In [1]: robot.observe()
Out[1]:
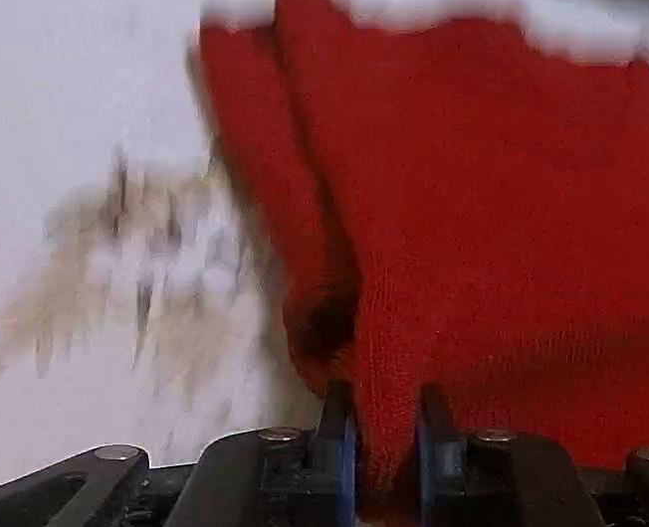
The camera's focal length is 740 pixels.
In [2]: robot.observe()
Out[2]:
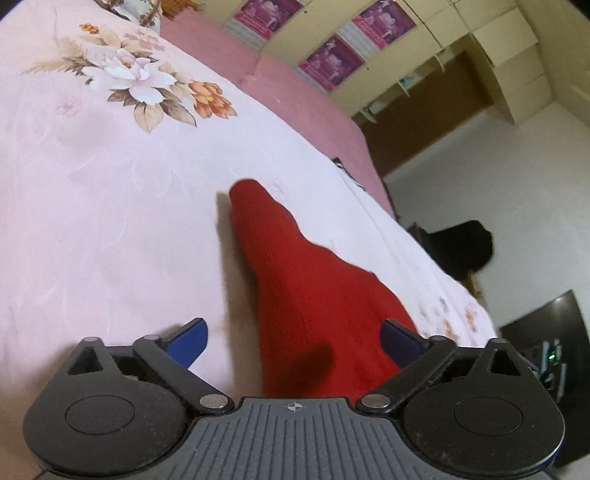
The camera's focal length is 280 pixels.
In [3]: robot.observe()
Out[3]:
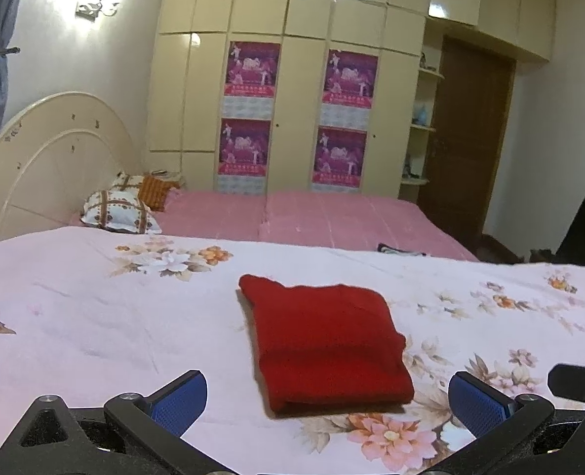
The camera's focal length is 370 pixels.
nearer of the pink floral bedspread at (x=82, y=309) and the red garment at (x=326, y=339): red garment
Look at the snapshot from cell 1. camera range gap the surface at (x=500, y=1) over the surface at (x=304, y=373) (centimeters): 25
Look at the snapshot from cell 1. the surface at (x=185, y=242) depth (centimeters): 22
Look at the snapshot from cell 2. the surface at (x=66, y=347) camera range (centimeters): 10
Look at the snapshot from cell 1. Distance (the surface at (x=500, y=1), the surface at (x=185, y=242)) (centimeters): 30
